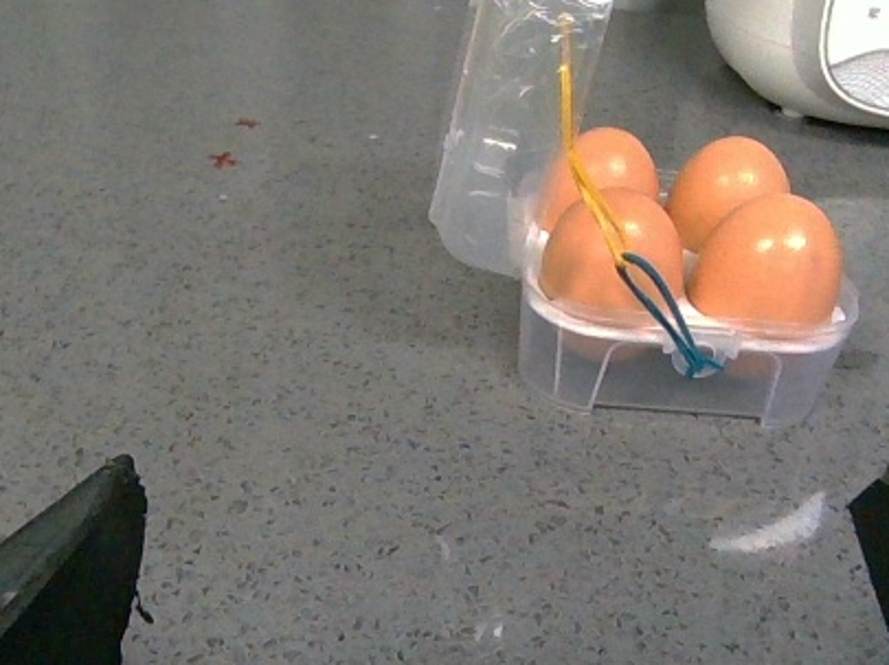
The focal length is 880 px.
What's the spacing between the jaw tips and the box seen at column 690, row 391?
0.176 metres

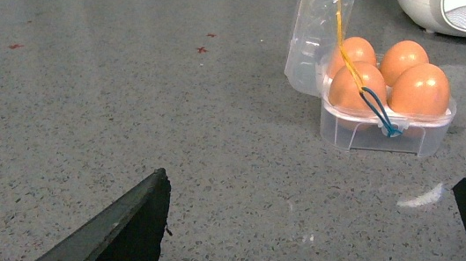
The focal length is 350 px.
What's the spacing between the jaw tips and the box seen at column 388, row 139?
0.173 metres

